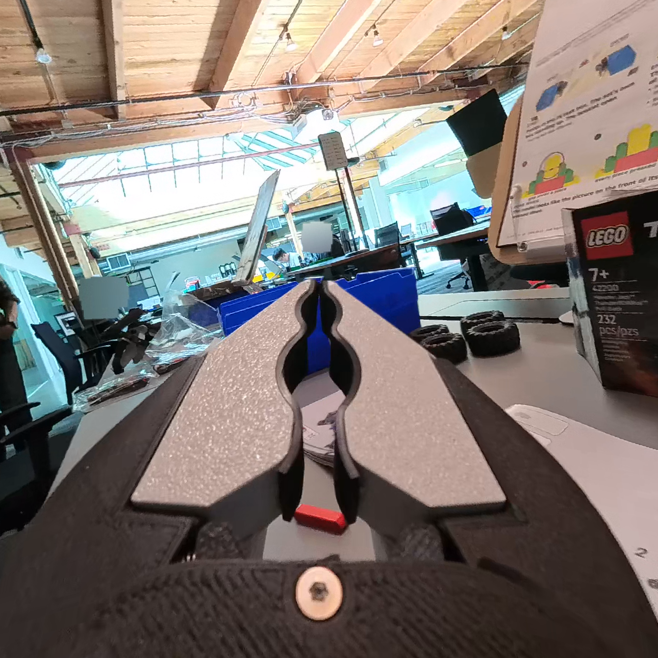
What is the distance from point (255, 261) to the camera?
1.456m

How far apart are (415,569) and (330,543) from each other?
7.95 inches

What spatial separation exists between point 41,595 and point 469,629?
0.181ft

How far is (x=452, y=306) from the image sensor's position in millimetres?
741

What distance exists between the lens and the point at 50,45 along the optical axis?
349.7cm

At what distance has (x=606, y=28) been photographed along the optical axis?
416 mm

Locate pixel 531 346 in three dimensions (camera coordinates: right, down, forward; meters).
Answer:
(0.222, 0.019, 0.440)

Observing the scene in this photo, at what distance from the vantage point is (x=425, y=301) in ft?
2.824

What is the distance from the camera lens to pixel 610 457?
9.29 inches

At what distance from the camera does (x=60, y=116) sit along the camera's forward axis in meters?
4.342

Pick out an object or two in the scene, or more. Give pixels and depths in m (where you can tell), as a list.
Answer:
- table [551,377]: 0.357 m
- blue bin [373,295]

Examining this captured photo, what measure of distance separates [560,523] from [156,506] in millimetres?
64

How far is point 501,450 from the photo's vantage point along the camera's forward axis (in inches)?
2.93

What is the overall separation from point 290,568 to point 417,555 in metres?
0.018

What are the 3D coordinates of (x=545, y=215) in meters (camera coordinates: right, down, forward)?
(0.243, -0.129, 0.446)
